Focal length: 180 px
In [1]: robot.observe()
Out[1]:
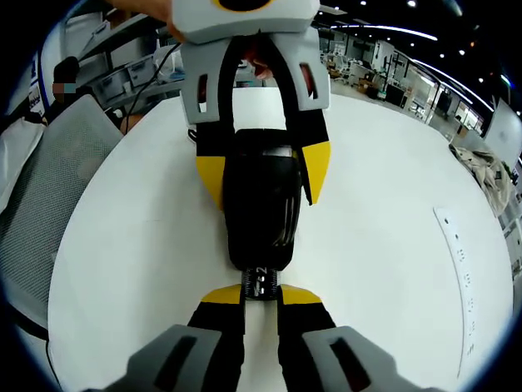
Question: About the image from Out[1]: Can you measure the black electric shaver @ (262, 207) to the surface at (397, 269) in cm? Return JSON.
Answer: {"estimate_cm": 15}

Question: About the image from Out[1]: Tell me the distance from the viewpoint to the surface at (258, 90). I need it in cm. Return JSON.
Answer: {"estimate_cm": 43}

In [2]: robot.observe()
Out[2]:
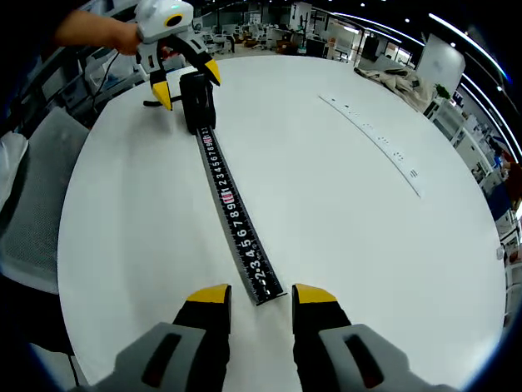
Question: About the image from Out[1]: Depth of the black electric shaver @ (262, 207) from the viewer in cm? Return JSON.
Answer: {"estimate_cm": 9}

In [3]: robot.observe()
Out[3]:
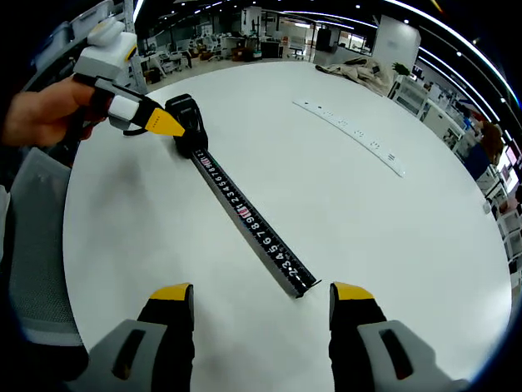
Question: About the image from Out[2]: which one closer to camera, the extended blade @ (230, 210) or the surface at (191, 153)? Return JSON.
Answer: {"estimate": "extended blade @ (230, 210)"}

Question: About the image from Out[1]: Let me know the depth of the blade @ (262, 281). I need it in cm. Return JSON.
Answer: {"estimate_cm": 11}

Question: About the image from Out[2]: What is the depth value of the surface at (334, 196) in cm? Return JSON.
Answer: {"estimate_cm": 19}

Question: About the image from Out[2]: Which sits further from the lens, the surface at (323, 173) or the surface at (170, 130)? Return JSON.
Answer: {"estimate": "surface at (170, 130)"}

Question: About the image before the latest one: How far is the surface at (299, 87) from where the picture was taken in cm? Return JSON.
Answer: {"estimate_cm": 36}

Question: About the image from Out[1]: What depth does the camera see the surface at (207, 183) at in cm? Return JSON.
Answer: {"estimate_cm": 12}

